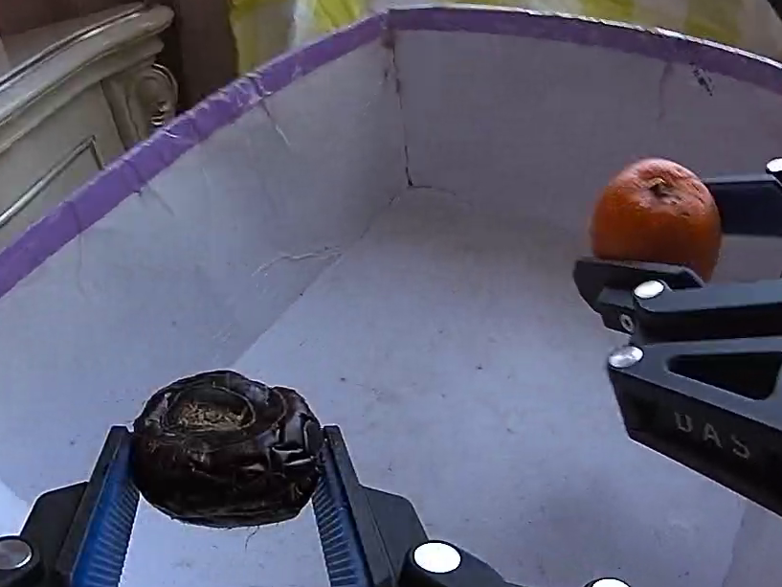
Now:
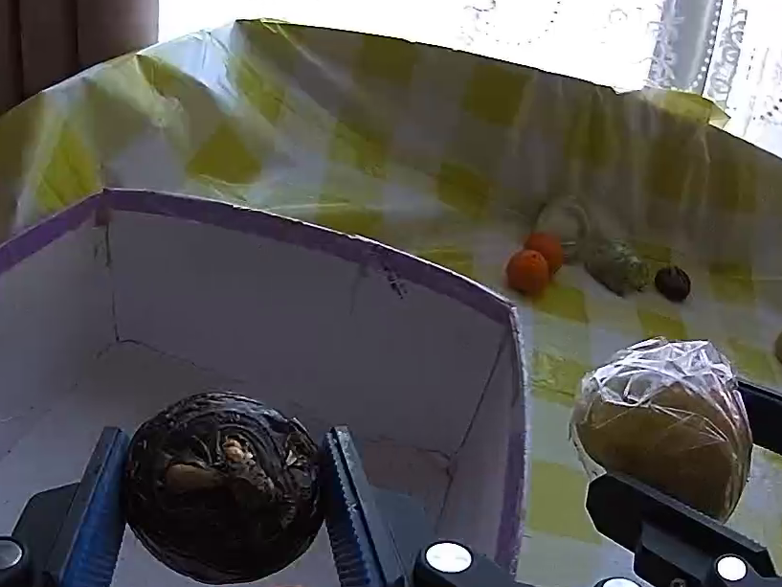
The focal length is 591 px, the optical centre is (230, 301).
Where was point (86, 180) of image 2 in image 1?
[354, 13]
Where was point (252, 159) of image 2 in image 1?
hidden
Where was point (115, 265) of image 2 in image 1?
[401, 96]
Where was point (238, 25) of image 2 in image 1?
out of view
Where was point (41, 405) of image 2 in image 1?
[333, 249]
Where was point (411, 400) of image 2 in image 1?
hidden
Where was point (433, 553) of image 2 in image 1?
on the gripper
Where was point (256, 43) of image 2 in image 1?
out of view
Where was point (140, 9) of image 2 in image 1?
out of view
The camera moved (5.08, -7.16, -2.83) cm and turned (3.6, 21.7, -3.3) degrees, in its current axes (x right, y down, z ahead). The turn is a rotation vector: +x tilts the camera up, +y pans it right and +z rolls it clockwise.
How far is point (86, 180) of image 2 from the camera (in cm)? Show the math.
Same point in image 1: (354, 13)
Lens distortion: too large to triangulate
Depth by eye ≈ 35.9 cm
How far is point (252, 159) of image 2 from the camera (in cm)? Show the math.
Same point in image 1: hidden, so can't triangulate
Depth by eye ≈ 47.6 cm
